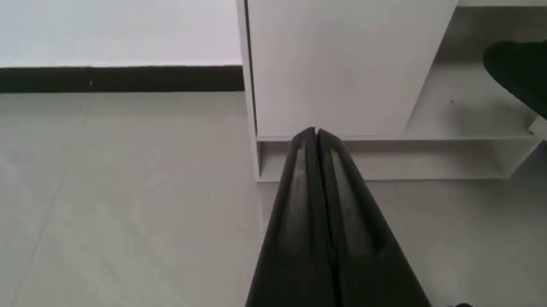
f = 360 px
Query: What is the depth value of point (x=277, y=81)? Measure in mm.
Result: 466 mm.
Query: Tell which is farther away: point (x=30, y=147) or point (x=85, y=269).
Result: Point (x=30, y=147).
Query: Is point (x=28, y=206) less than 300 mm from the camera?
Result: Nope.
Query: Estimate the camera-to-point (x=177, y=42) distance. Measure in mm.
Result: 698 mm.
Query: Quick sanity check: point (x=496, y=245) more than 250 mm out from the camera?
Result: Yep.
